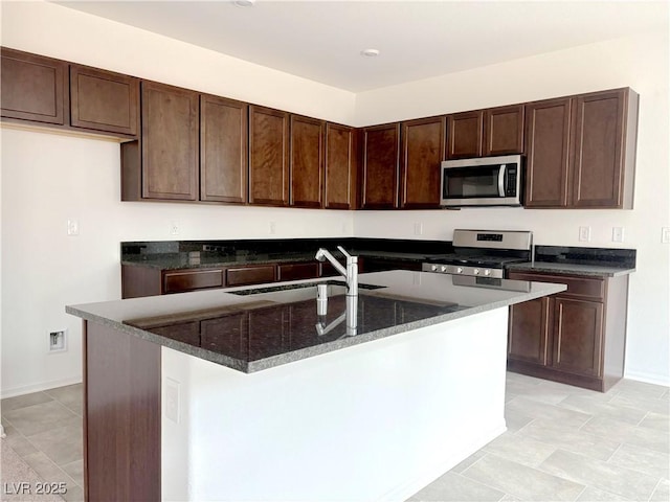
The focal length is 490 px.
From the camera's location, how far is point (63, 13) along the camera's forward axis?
11.1 ft

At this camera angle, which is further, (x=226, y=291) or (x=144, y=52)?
(x=144, y=52)

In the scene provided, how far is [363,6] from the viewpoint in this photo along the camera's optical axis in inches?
131

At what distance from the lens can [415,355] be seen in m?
2.13

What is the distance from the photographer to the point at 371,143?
5.17 metres

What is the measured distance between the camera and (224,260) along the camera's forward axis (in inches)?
154

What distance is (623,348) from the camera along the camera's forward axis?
3.87 m

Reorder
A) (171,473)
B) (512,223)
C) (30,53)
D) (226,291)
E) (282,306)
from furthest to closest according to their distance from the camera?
(512,223) → (30,53) → (226,291) → (282,306) → (171,473)

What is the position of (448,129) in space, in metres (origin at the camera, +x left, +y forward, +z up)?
(-1.04, 4.51, 1.12)

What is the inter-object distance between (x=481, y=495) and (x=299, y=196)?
3.15 meters

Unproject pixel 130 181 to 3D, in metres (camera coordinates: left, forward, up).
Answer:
(1.52, 3.66, 0.52)

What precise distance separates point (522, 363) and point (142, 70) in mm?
3776

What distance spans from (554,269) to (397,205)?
1763mm

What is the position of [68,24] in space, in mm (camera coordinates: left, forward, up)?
(1855, 3420, 1578)

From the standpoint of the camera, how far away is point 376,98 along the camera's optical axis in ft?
18.0

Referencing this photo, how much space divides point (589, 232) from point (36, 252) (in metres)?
4.18

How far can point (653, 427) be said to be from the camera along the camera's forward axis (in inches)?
117

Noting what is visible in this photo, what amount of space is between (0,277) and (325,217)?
3.11 m

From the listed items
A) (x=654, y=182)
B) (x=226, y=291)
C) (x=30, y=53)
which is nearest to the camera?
(x=226, y=291)

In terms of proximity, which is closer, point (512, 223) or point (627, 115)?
point (627, 115)

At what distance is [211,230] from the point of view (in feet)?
14.5

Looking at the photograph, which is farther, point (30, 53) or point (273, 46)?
point (273, 46)

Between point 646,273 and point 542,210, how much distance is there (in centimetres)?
92
